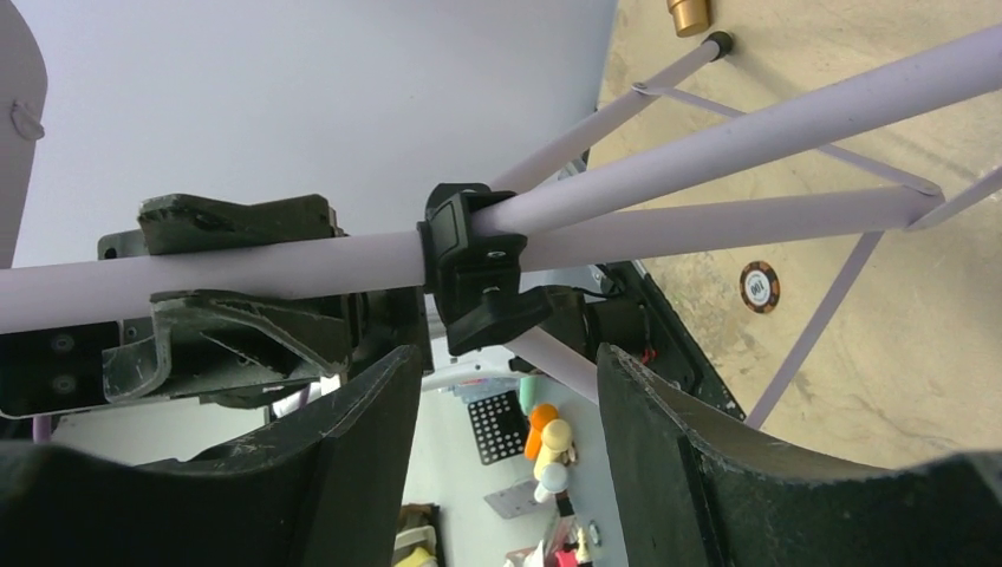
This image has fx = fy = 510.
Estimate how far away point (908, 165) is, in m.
0.270
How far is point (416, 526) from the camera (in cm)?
239.5
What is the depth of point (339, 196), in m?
0.676
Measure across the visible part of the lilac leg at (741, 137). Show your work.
True size ≈ 1.3 cm
Opposite edges: (735, 118), (752, 167)
Size in the image = √((752 - 735)² + (167 - 118)²) = 52 px
